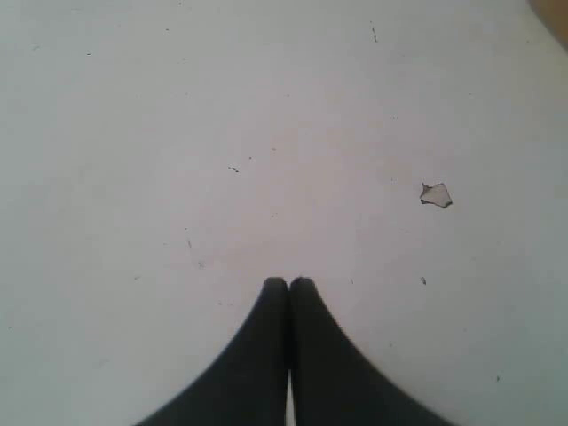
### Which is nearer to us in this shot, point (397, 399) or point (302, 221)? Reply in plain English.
Of point (397, 399) and point (302, 221), nearest the camera position is point (397, 399).

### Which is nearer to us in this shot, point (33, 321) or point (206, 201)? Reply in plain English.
Of point (33, 321) and point (206, 201), nearest the camera position is point (33, 321).

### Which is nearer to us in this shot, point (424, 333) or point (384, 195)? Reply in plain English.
Of point (424, 333) and point (384, 195), nearest the camera position is point (424, 333).

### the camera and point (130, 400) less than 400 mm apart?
Yes

